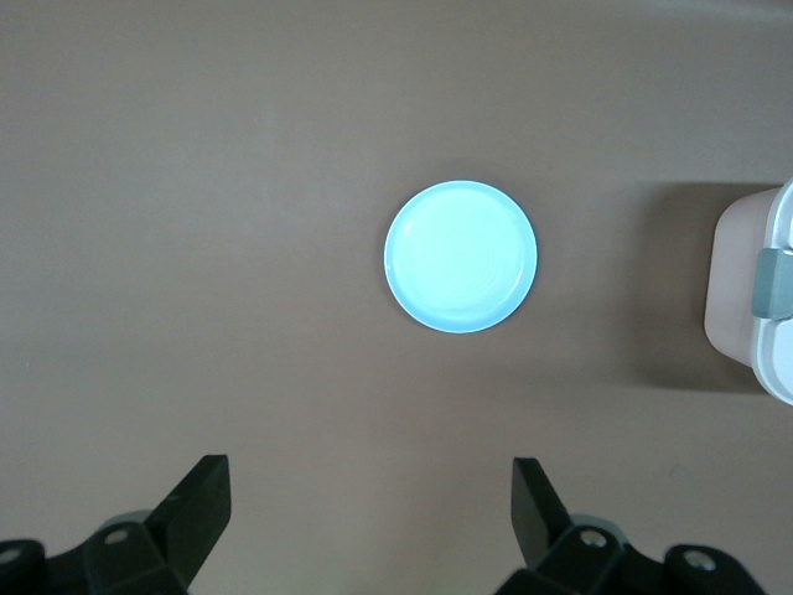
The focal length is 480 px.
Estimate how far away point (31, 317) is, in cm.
65.1
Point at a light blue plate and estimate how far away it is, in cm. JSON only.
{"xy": [461, 242], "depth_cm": 59.8}
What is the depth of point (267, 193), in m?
0.61
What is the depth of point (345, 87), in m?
0.59
